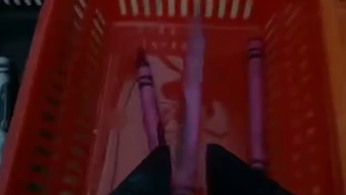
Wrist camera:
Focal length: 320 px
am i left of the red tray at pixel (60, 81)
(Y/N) N
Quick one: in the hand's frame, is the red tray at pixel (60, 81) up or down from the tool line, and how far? 16 millimetres up
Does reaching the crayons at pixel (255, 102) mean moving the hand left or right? right
